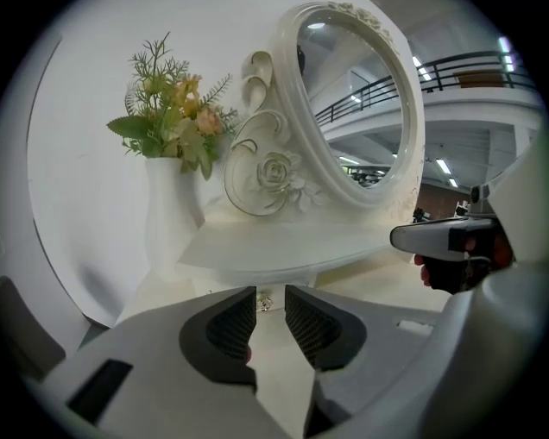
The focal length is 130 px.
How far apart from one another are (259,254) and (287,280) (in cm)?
4.4

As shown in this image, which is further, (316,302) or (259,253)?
(259,253)

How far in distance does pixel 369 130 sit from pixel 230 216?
11.804 ft

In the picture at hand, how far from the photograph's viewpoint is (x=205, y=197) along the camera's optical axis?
232mm

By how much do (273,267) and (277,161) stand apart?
16.3 cm

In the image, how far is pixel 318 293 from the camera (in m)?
0.082

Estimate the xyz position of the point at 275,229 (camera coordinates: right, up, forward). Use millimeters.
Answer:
(2, -19, 231)

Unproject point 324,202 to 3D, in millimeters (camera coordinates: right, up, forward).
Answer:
(106, 37, 266)

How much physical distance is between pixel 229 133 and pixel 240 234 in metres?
0.165

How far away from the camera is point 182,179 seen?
8.53 inches

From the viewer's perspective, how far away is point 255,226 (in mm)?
237

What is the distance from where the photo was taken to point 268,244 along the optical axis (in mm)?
178

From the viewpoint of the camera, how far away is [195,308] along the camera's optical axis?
6.4cm

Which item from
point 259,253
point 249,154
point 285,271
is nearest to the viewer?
point 285,271

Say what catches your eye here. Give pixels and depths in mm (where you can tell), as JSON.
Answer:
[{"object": "small metal drawer knob", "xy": [263, 303]}, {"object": "raised shelf", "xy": [283, 244], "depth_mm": 182}]

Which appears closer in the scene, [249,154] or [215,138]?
[215,138]

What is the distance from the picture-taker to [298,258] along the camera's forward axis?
15.1 cm

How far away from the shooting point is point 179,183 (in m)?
0.169
